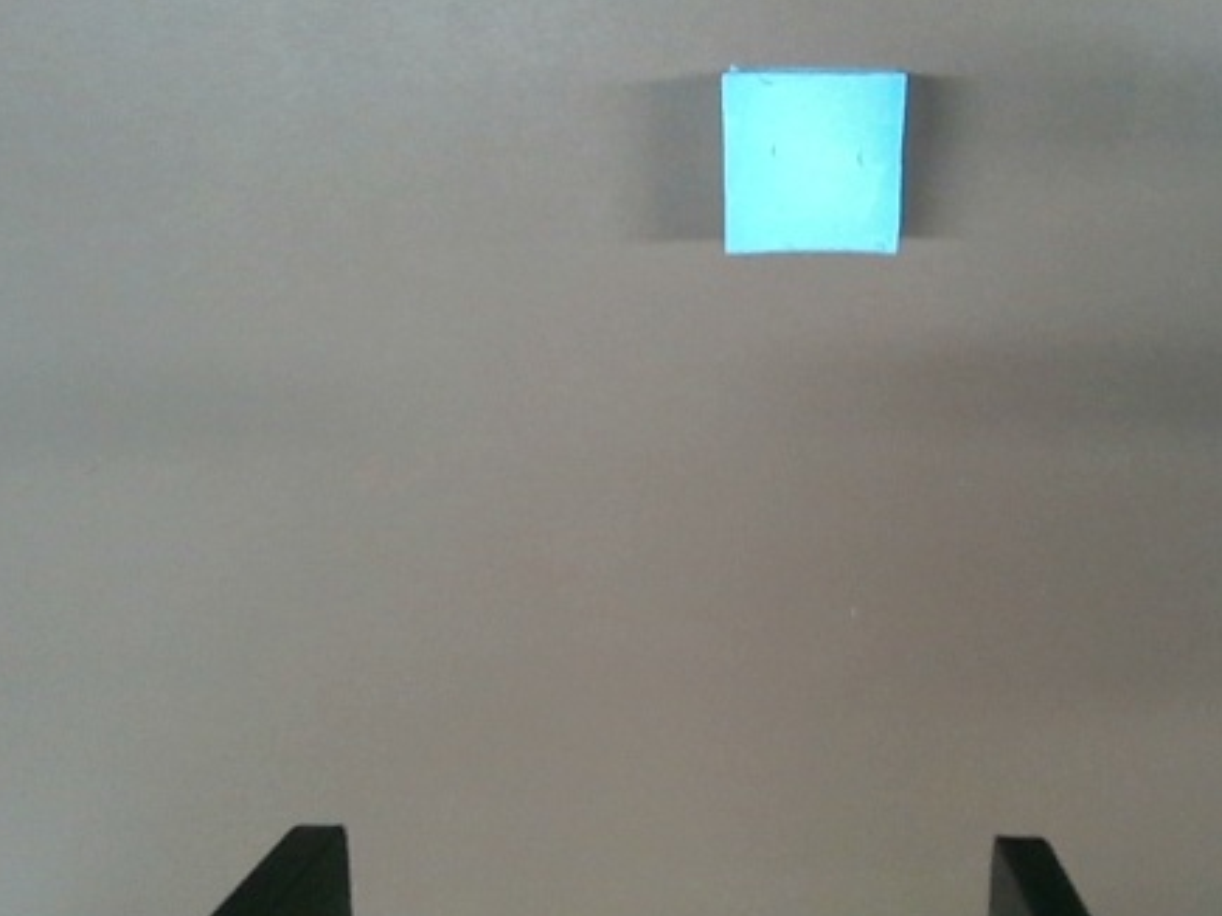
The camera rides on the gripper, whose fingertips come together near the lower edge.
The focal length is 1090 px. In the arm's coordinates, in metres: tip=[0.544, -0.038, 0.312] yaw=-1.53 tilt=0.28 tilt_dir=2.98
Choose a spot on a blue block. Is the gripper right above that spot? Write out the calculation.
Blue block: at (813, 161)
Where the gripper would land: (754, 368)
Gap right in the image ≈ 0.024 m
Gap up in the image ≈ 0.088 m
Image right, in the arm's axes = (cos(yaw), sin(yaw)) = (cos(-1.53), sin(-1.53)) = (0.041, -0.999)
Image up, in the arm's axes = (-sin(yaw), cos(yaw)) = (0.999, 0.041)
Move = gap right × image right + gap up × image up = 0.024 × (0.041, -0.999) + 0.088 × (0.999, 0.041) = (0.089, -0.020) m
Goal = tip + move = (0.544, -0.038) + (0.089, -0.020) = (0.633, -0.058) m
Length of the move = √(0.089² + (-0.020)²) = 0.091 m
Lined up (within 0.02 m)? 0.091 ≥ 0.02, so no
